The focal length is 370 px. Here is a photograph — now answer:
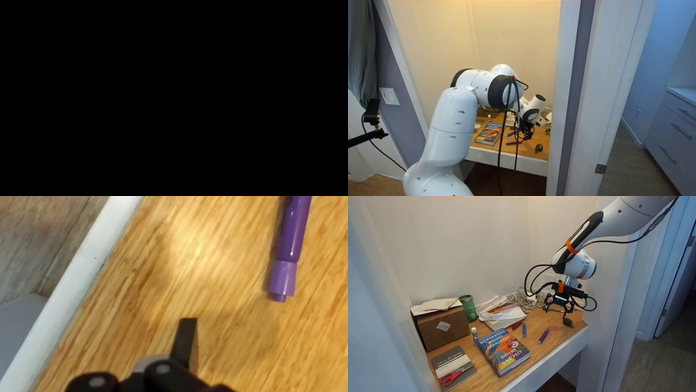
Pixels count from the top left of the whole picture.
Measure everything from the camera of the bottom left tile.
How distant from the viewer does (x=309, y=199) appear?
9.38 inches

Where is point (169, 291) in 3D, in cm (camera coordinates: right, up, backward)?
(-0.2, 0.2, -25.0)

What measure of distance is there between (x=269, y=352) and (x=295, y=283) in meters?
0.054

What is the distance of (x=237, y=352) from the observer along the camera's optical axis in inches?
10.26

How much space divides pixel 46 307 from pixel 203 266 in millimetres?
104

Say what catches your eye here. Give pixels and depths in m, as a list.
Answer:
- whole purple marker (298, 202): 0.237 m

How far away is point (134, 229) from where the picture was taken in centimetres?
24.1

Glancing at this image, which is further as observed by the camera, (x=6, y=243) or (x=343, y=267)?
(x=6, y=243)

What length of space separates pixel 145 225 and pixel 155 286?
0.131 ft

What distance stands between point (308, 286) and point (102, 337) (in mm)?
150

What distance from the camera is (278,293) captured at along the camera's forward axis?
0.802 ft

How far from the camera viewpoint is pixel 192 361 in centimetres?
13.3

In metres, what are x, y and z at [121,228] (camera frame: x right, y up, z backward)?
(-0.033, 0.043, -0.249)

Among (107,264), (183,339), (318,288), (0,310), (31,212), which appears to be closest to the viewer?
(183,339)

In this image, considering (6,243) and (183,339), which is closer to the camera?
(183,339)

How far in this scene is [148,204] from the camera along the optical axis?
24.0 centimetres

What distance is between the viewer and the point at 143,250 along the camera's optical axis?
0.244 metres

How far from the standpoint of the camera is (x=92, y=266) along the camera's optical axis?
0.249 m
